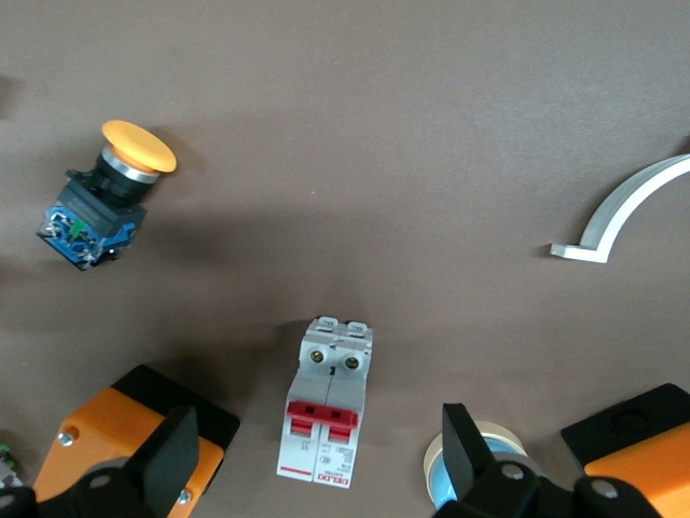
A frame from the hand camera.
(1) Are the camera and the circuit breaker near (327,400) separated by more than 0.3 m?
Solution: No
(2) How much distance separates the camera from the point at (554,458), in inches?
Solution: 10.0 in
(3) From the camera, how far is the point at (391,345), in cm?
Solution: 25.0 cm
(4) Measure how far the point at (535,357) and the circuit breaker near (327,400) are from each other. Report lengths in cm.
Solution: 13.1 cm
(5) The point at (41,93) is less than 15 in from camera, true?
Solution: Yes
